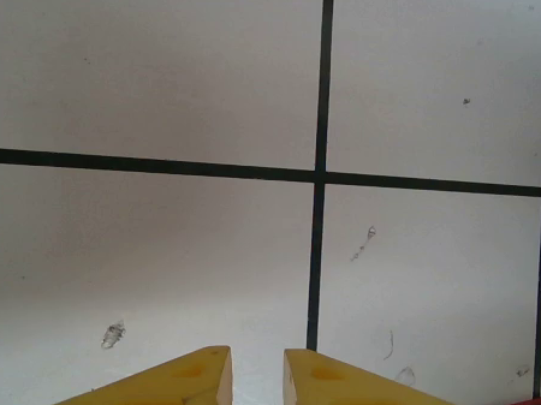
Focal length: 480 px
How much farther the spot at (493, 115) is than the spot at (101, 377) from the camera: 4.8 centimeters.
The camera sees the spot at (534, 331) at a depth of 19.1 centimeters.
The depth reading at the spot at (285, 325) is 15.3 centimeters.
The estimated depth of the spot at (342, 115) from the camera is 15.8 centimeters.
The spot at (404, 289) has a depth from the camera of 16.9 centimeters.
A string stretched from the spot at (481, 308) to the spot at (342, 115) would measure 9.1 centimeters.
